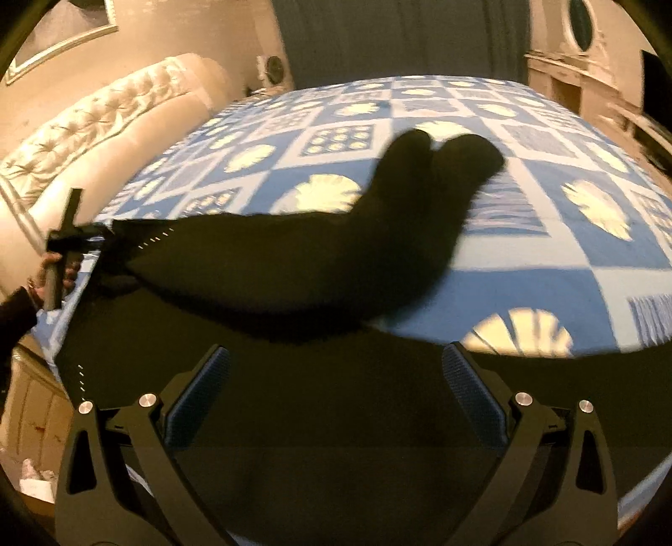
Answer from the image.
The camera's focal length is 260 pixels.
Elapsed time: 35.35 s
For point <368, 418> and point <230, 171>, whose distance to the camera is larger?
Answer:
Looks like point <230, 171>.
In this picture, how far from the camera is point <332, 493>? In millimeters, please. No need to be exact.
Answer:
Maybe 114 millimetres.
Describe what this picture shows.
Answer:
A black garment lies spread over a bed with a blue and white patterned cover, with gripper jaws in the foreground and a hand holding another gripper at the left.
Which of the two, the blue patterned bed near <546, 252> or point <290, 433>, is further from the camera?
Answer:
It's the blue patterned bed near <546, 252>.
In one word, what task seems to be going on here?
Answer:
Folding
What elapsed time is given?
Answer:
35.35 s
Quick check: how far is the blue patterned bed near <546, 252> from point <354, 63>? In millimeters, please. No need to be exact.
Answer:
About 2769 millimetres, straight-line.
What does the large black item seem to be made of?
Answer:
Soft fabric
